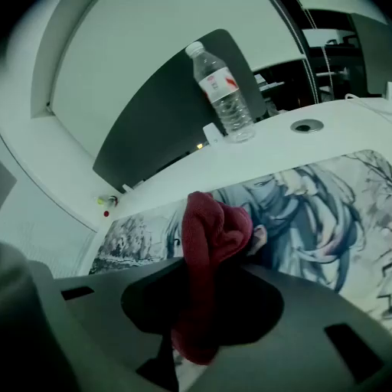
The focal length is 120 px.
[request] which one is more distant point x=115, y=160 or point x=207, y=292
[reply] point x=115, y=160
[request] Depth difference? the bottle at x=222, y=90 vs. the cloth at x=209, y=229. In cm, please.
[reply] about 7.0 cm
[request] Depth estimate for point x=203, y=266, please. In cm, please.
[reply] about 8.6 cm
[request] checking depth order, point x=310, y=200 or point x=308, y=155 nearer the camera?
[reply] point x=310, y=200
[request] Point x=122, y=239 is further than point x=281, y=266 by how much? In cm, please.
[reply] about 22.0 cm
